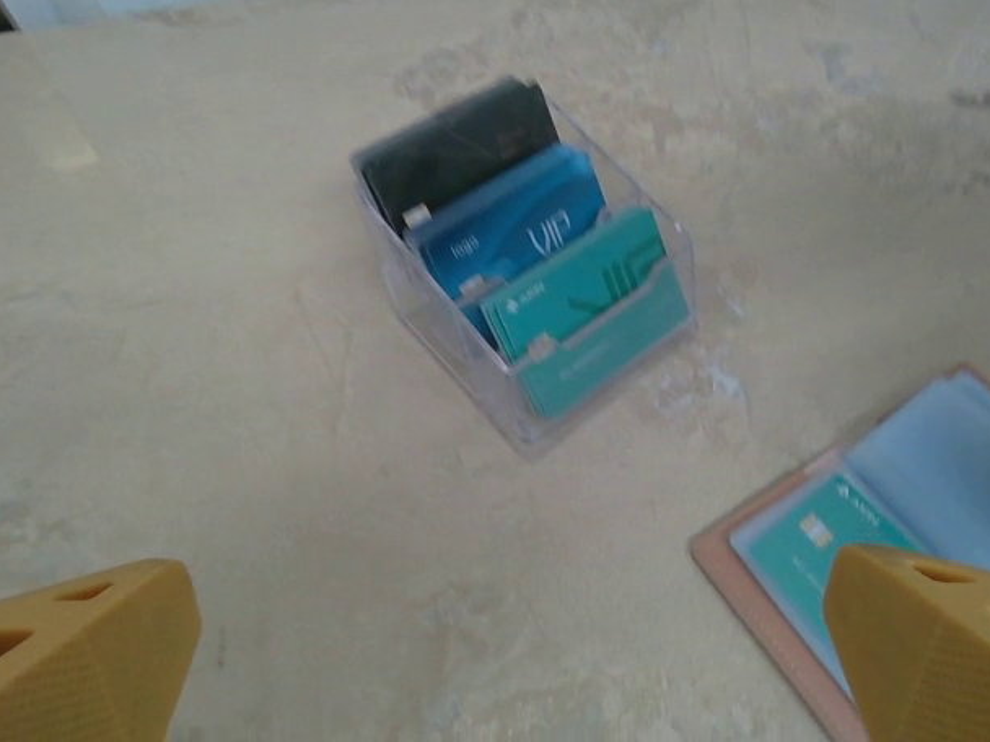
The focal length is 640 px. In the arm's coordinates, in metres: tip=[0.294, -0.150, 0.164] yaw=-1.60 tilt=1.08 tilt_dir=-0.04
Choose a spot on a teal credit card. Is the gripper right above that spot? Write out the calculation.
Teal credit card: pixel (805, 547)
Going straight down, the gripper lands at: (492, 701)
Offset right in the image ≈ 0.115 m
Offset up in the image ≈ 0.050 m
Image right, in the arm's axes = (cos(yaw), sin(yaw)) = (cos(-1.60), sin(-1.60)) = (-0.029, -1.000)
Image up, in the arm's axes = (-sin(yaw), cos(yaw)) = (1.000, -0.029)
Move = offset right · image right + offset up · image up = 0.115 · (-0.029, -1.000) + 0.050 · (1.000, -0.029) = (0.047, -0.116) m
Goal = tip + move = (0.294, -0.150) + (0.047, -0.116) = (0.341, -0.266) m
Distance to move = √(0.047² + (-0.116)²) = 0.125 m
Lined up (within 0.02 m)? 0.125 ≥ 0.02, so no
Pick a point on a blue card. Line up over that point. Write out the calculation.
Blue card: pixel (515, 231)
Going straight down, the gripper lands at: (492, 701)
Offset right in the image ≈ 0.006 m
Offset up in the image ≈ 0.164 m
Image right, in the arm's axes = (cos(yaw), sin(yaw)) = (cos(-1.60), sin(-1.60)) = (-0.029, -1.000)
Image up, in the arm's axes = (-sin(yaw), cos(yaw)) = (1.000, -0.029)
Move = offset right · image right + offset up · image up = 0.006 · (-0.029, -1.000) + 0.164 · (1.000, -0.029) = (0.164, -0.011) m
Goal = tip + move = (0.294, -0.150) + (0.164, -0.011) = (0.458, -0.161) m
Distance to move = √(0.164² + (-0.011)²) = 0.164 m
Already lined up (within 0.02 m)? 0.164 ≥ 0.02, so no
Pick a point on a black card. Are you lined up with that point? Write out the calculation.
Black card: pixel (473, 132)
Going straight down, the gripper lands at: (492, 701)
Offset right in the image ≈ -0.013 m
Offset up in the image ≈ 0.201 m
Image right, in the arm's axes = (cos(yaw), sin(yaw)) = (cos(-1.60), sin(-1.60)) = (-0.029, -1.000)
Image up, in the arm's axes = (-sin(yaw), cos(yaw)) = (1.000, -0.029)
Move = offset right · image right + offset up · image up = -0.013 · (-0.029, -1.000) + 0.201 · (1.000, -0.029) = (0.201, 0.007) m
Goal = tip + move = (0.294, -0.150) + (0.201, 0.007) = (0.495, -0.143) m
Distance to move = √(0.201² + 0.007²) = 0.201 m
Lined up (within 0.02 m)? 0.201 ≥ 0.02, so no
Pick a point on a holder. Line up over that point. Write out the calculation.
Holder: pixel (954, 449)
Going straight down, the gripper lands at: (492, 701)
Offset right in the image ≈ 0.182 m
Offset up in the image ≈ 0.088 m
Image right, in the arm's axes = (cos(yaw), sin(yaw)) = (cos(-1.60), sin(-1.60)) = (-0.029, -1.000)
Image up, in the arm's axes = (-sin(yaw), cos(yaw)) = (1.000, -0.029)
Move = offset right · image right + offset up · image up = 0.182 · (-0.029, -1.000) + 0.088 · (1.000, -0.029) = (0.083, -0.185) m
Goal = tip + move = (0.294, -0.150) + (0.083, -0.185) = (0.377, -0.335) m
Distance to move = √(0.083² + (-0.185)²) = 0.203 m
Already lined up (within 0.02 m)? 0.203 ≥ 0.02, so no
